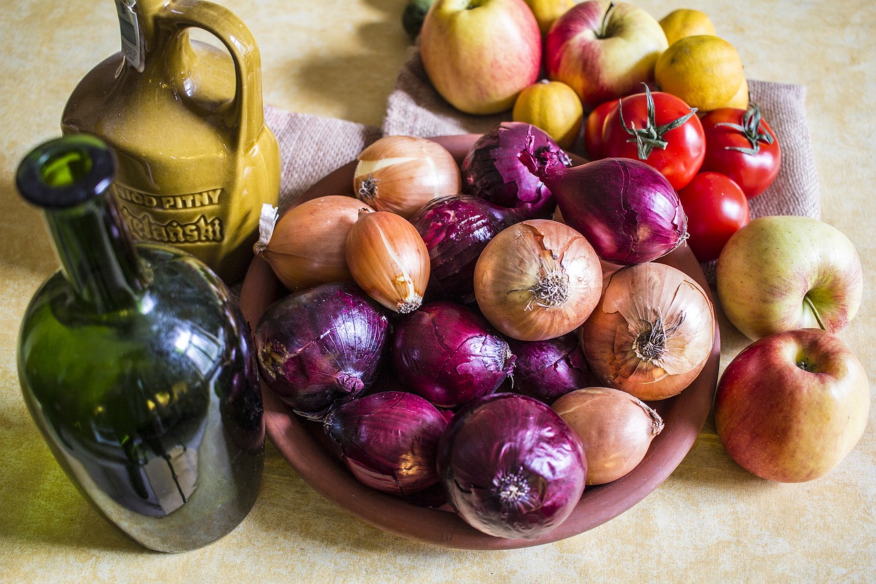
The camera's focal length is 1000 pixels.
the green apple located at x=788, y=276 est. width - 3.3 in
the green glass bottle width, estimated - 3.8 in
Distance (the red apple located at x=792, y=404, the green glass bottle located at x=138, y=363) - 12.6 in
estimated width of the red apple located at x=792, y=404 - 3.0 in
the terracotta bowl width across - 8.2 in
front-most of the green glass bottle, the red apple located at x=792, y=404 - the green glass bottle
